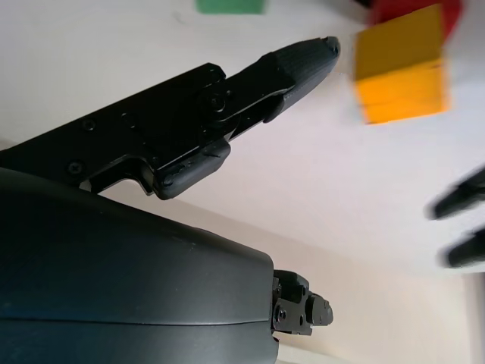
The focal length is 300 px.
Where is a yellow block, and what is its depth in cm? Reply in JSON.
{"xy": [399, 70], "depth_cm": 16.7}
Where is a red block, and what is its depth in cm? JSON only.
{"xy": [392, 11], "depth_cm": 18.9}
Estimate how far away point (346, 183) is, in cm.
46.8
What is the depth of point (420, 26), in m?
0.170
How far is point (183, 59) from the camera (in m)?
0.317
